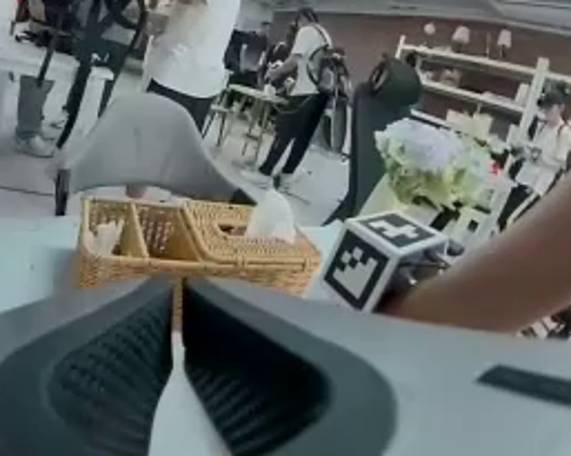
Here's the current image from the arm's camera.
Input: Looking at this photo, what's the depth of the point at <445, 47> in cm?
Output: 414 cm
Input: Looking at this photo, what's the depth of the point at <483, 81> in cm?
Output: 396 cm
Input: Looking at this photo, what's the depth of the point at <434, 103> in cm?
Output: 448 cm
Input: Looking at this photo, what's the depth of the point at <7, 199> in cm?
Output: 132 cm
